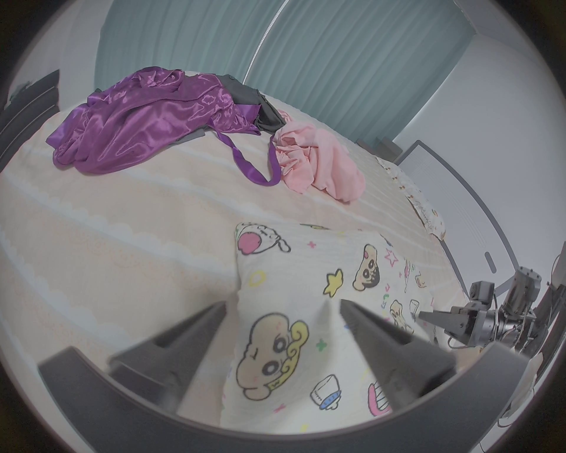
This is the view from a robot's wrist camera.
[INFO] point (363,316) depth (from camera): 3 inches
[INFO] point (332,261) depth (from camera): 5 inches
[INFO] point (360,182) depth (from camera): 11 inches
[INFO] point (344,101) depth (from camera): 44 inches
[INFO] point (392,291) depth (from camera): 5 inches
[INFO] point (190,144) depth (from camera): 8 inches
